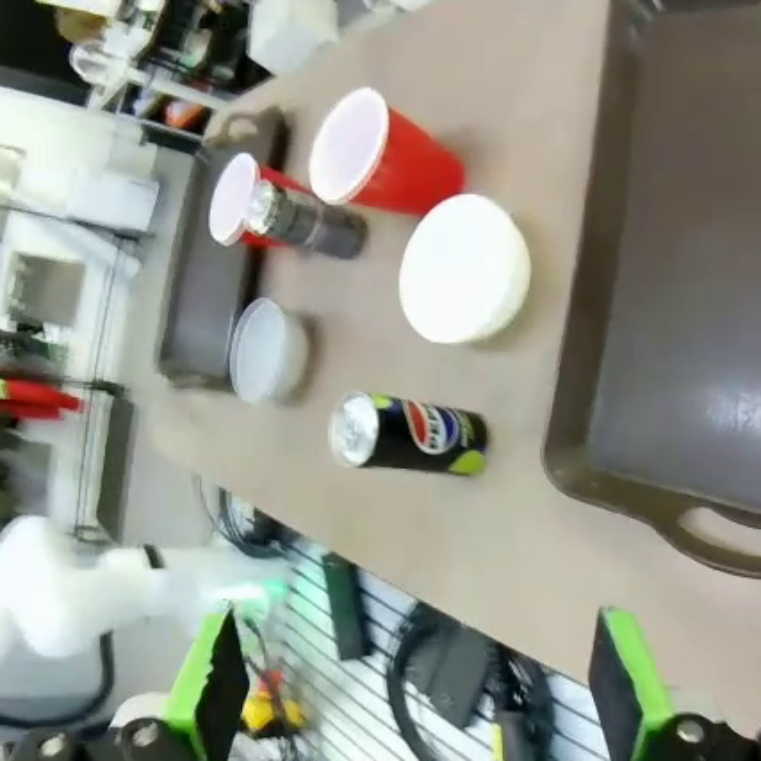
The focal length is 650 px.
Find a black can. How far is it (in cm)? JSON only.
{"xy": [389, 432], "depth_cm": 42.8}
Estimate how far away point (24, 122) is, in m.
3.312
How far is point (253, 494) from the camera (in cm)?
76.9
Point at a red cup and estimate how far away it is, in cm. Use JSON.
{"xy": [373, 159], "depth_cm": 46.1}
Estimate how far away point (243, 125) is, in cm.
86.5
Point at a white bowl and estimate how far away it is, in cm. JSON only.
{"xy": [270, 339], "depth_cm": 69.0}
